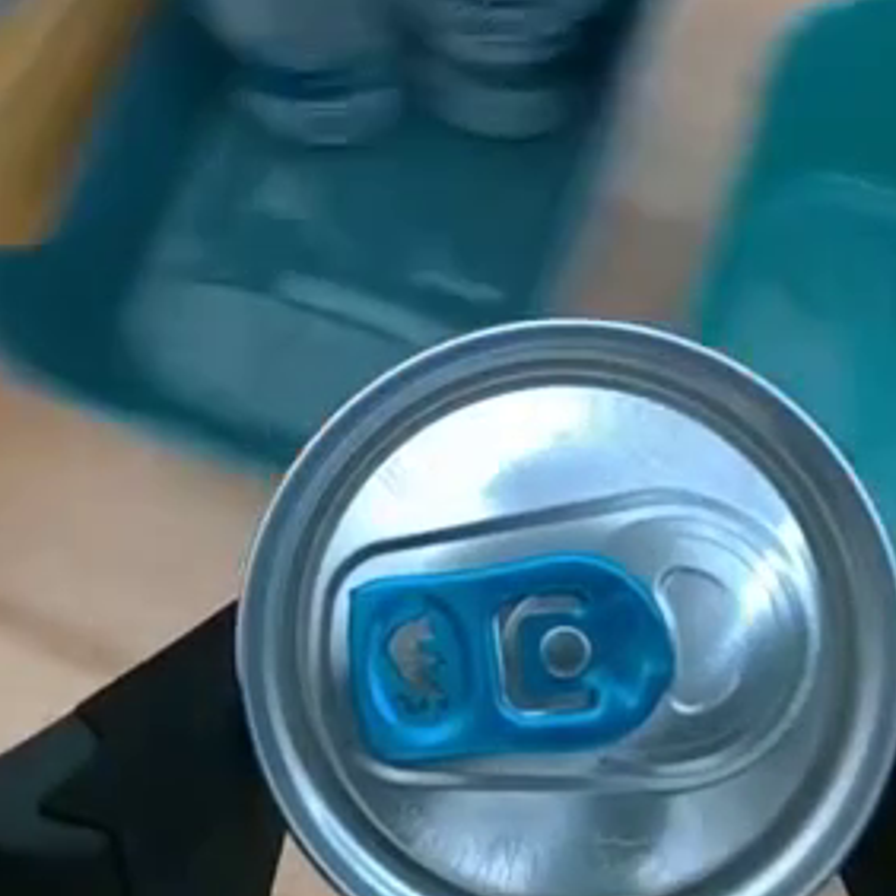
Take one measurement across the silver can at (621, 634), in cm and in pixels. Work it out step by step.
Actual span: about 5.2 cm
Edge pixels: (267, 777), (881, 531)
Span in the image = sqrt((881 - 267)^2 + (777 - 531)^2) = 661 px
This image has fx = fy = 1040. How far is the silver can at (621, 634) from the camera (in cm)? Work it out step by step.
Distance = focal length * actual span / span in the image = 1040 * 5.2 / 661 = 8.2 cm
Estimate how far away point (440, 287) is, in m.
0.33
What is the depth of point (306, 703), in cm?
8.2
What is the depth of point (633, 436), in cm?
8.6
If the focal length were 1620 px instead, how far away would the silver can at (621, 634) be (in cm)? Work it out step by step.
Distance = focal length * actual span / span in the image = 1620 * 5.2 / 661 = 12.7 cm
